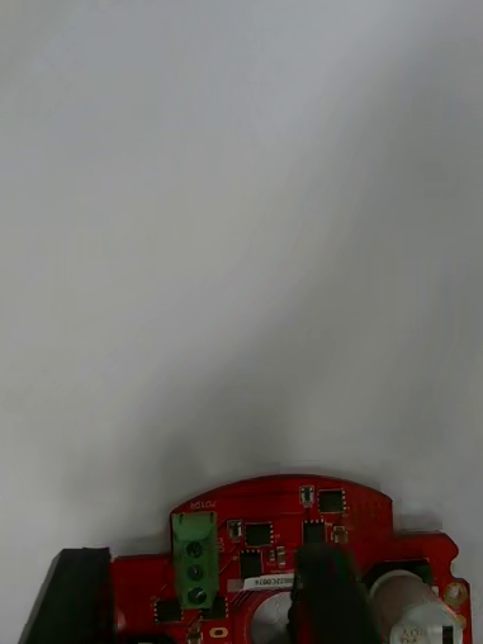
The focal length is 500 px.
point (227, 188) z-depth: 11 cm
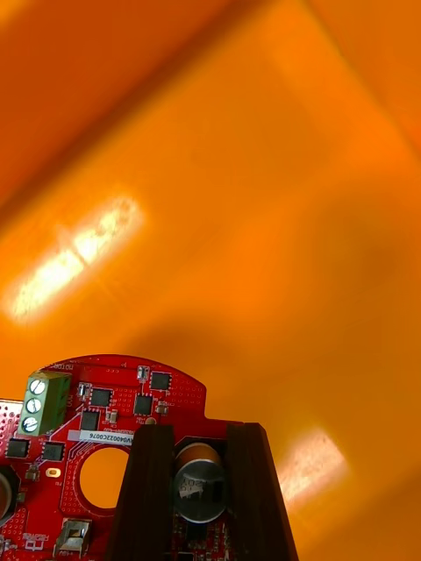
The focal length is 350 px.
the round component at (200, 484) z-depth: 9 cm
